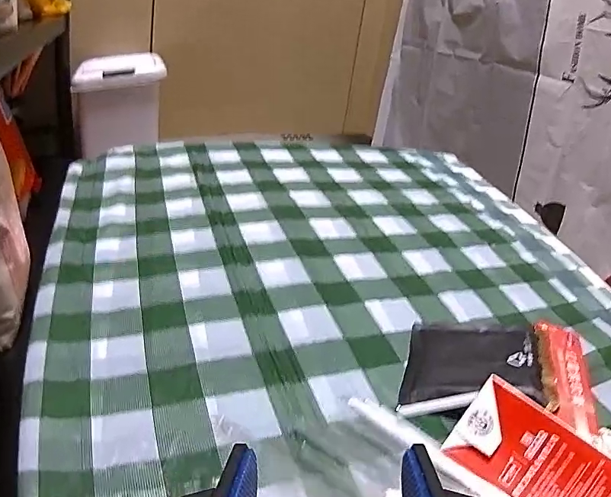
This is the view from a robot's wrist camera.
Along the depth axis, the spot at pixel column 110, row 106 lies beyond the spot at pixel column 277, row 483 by 670 mm.
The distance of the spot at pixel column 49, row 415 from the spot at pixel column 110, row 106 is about 799 mm.
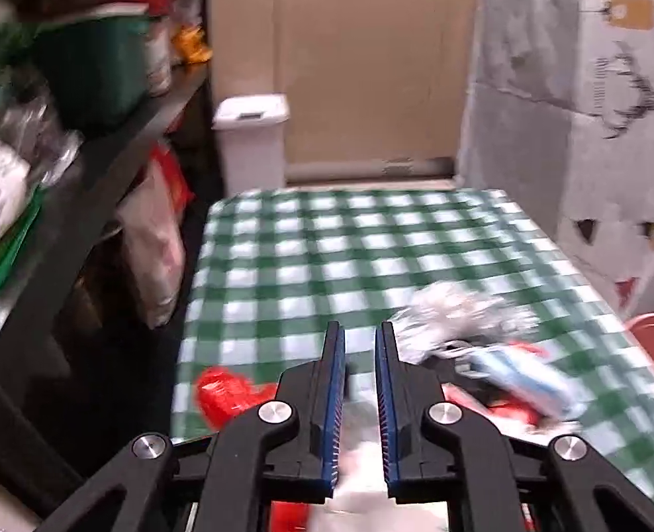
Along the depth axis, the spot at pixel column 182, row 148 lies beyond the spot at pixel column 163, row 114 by 593 mm.
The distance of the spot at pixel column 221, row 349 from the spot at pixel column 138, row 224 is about 322 mm.
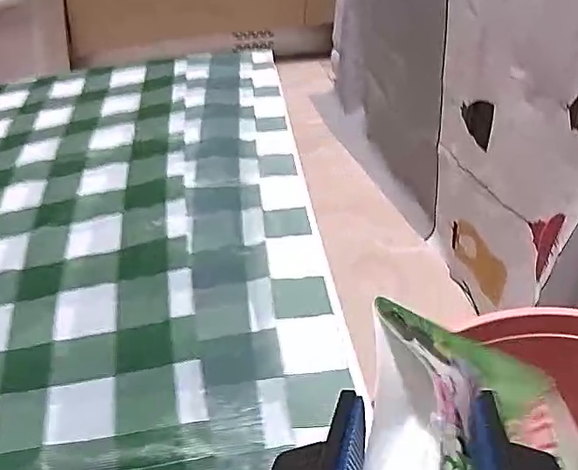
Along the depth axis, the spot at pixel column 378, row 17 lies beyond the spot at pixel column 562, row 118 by 391 mm.
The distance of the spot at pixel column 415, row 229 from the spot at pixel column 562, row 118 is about 375 mm.
